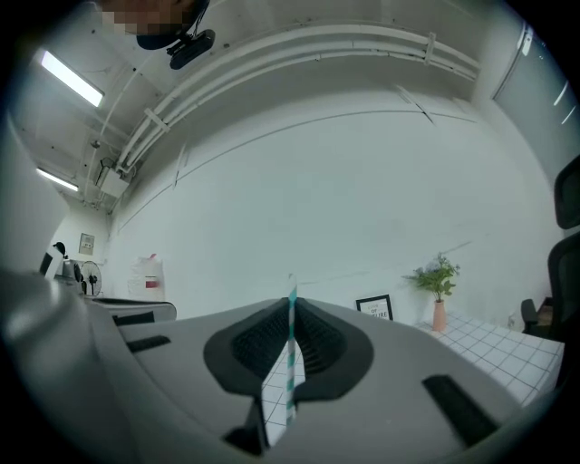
Depth of point <372, 240> from the viewer (mm)? Answer: approximately 638 millimeters
Depth of point <403, 308> from the viewer (mm)? Answer: approximately 512 millimeters
Depth of point <190, 188> from the viewer (mm)? Answer: approximately 1140 millimeters
Depth of point <314, 273> from the viewer (mm)? Answer: approximately 676 millimeters
Depth of point <249, 123> from the viewer (mm)? Answer: approximately 1215 millimeters
Depth of point <228, 223> from the viewer (mm)? Answer: approximately 896 millimeters
Please report the distance between the lens and point <384, 293>. Report lengths in mm. Answer: approximately 561 millimeters
